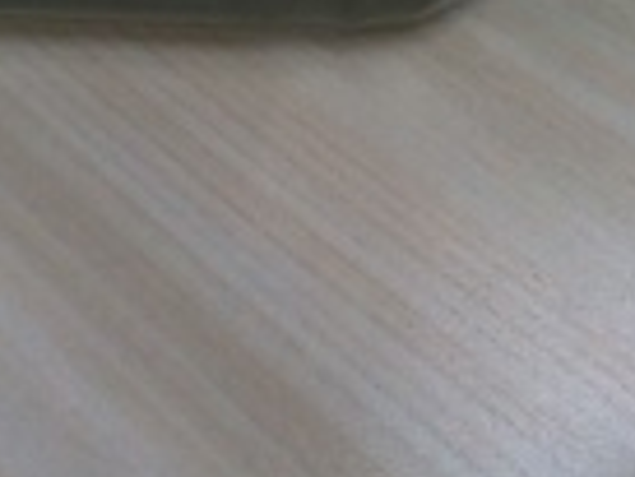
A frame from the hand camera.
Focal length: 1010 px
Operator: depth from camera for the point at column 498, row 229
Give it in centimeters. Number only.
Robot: 11.9
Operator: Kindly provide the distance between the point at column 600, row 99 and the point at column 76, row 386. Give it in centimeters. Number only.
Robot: 7.3
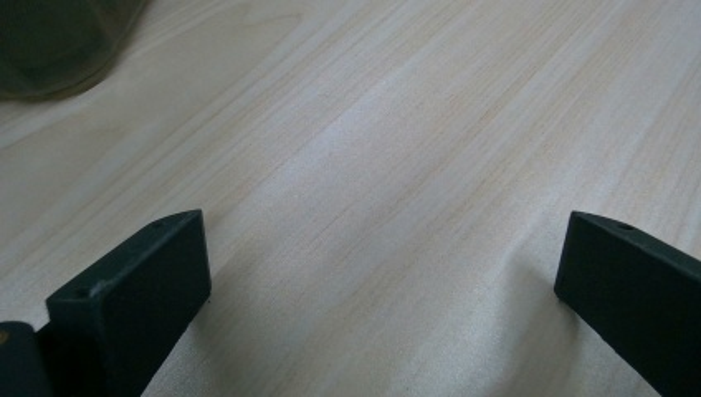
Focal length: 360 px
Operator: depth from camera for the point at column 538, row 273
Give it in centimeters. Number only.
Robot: 9.9
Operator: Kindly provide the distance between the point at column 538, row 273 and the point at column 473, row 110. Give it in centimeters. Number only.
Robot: 5.9
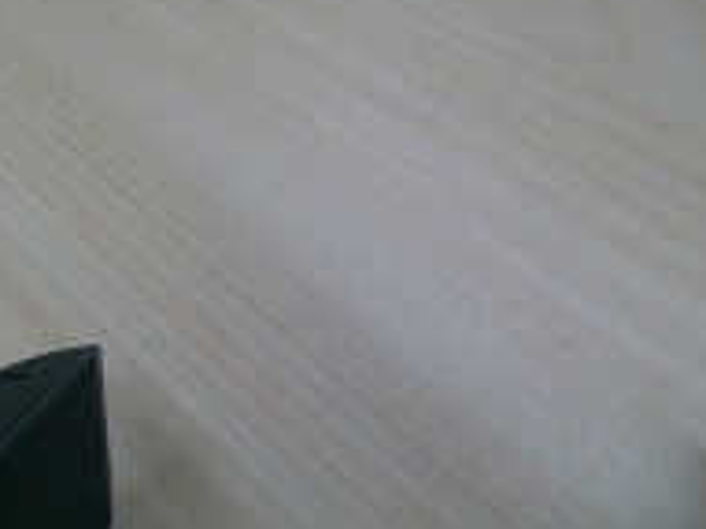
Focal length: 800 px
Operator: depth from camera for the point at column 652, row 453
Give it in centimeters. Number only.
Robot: 10.3
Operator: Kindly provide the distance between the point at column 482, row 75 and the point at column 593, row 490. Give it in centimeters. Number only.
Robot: 7.3
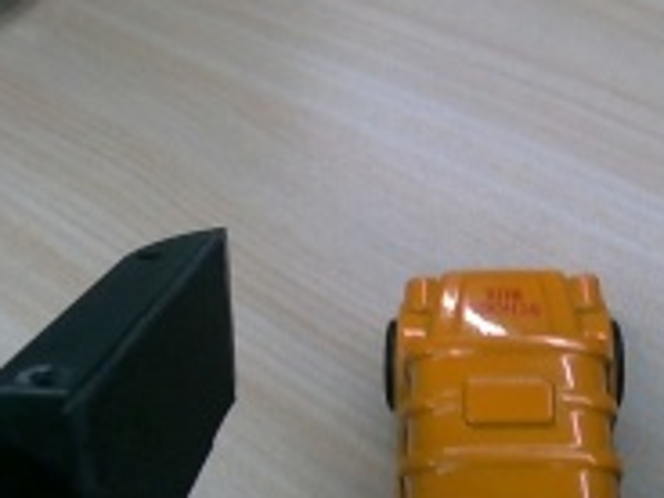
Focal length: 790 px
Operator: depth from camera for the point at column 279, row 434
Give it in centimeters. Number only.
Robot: 14.5
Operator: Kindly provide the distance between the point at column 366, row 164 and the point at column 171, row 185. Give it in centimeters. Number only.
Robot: 4.2
